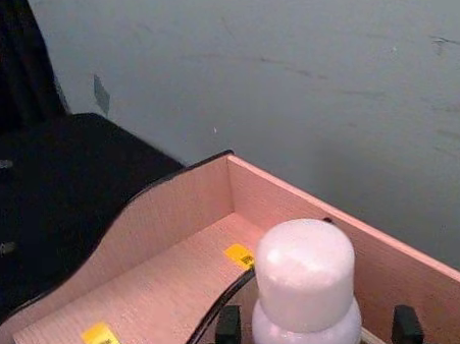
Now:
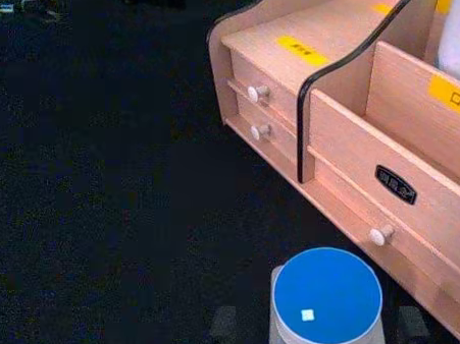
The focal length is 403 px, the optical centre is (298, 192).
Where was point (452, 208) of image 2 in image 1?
out of view
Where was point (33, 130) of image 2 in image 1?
out of view
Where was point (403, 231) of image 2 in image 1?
out of view
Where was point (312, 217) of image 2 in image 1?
out of view
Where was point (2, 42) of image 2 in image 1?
out of view
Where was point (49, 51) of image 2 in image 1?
out of view
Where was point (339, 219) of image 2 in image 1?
out of view
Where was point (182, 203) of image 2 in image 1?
out of view
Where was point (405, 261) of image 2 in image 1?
out of view
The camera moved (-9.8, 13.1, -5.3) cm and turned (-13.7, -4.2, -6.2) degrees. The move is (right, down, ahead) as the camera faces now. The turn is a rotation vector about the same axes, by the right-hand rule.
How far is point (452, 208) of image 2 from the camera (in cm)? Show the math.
Same point in image 1: out of view, so can't triangulate
Depth ≈ 20.0 cm
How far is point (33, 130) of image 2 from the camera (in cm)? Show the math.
Same point in image 1: out of view, so can't triangulate
Depth ≈ 36.7 cm
